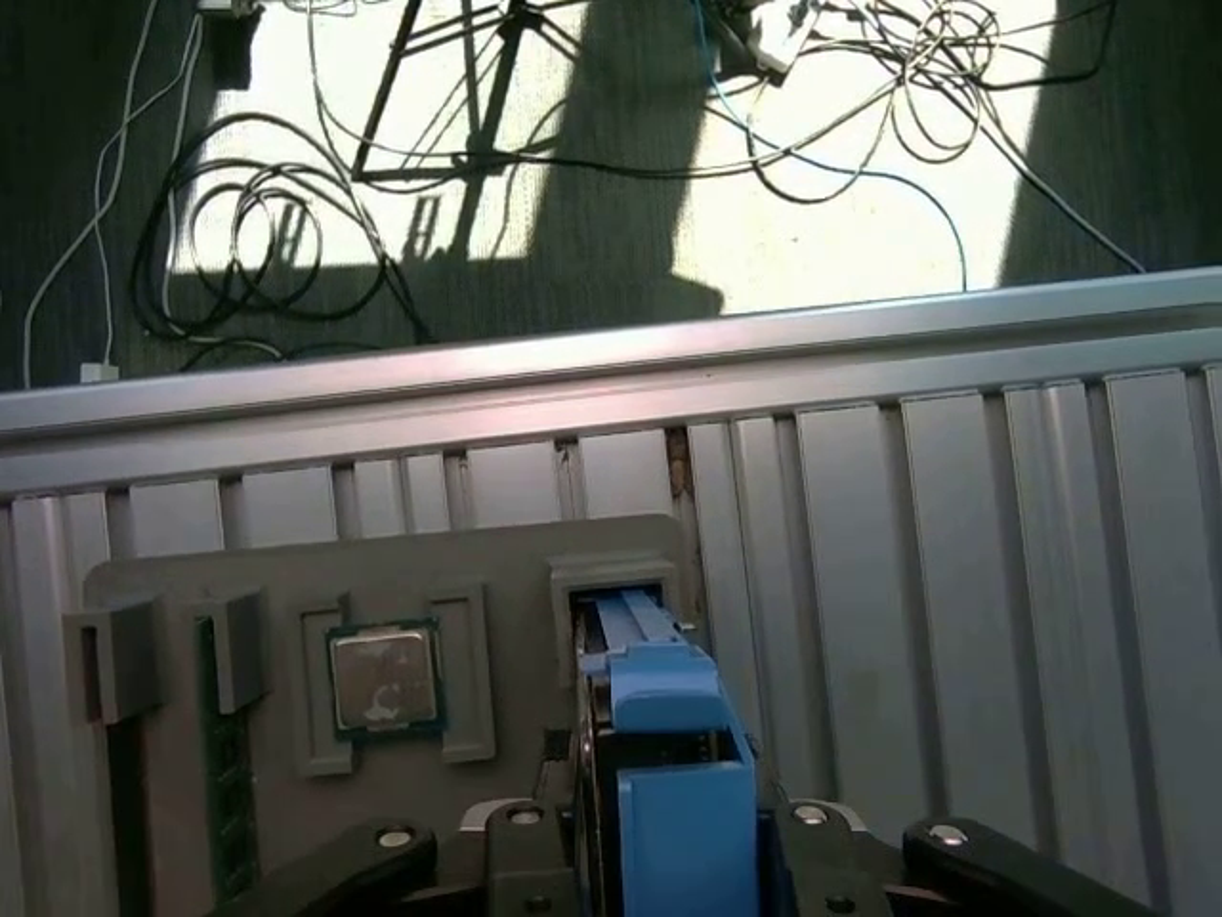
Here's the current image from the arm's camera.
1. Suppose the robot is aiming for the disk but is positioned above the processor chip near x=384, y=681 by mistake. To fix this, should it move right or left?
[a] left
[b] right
b
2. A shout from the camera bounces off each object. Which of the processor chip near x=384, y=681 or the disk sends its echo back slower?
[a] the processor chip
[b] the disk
a
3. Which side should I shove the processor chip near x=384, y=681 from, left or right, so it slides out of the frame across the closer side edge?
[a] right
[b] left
a
